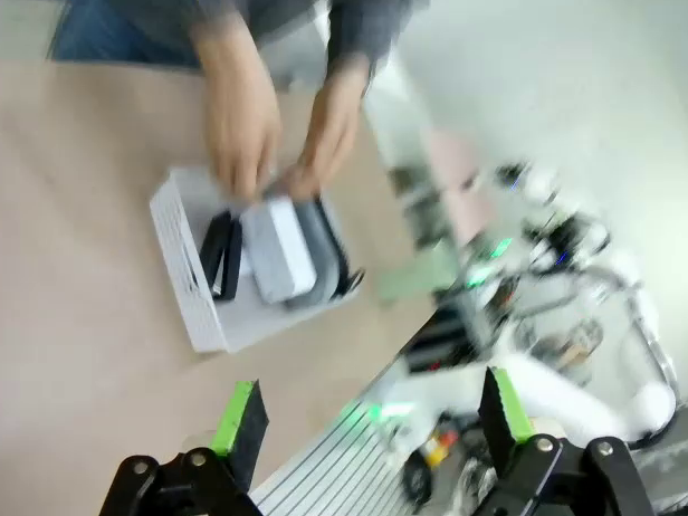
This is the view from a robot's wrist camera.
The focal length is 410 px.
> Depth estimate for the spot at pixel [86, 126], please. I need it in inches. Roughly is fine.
It's roughly 16in from the lens.
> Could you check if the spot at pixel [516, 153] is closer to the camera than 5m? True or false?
True
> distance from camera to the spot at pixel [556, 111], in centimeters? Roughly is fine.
The depth is 310cm.
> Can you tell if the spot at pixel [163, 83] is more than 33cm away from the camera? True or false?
True
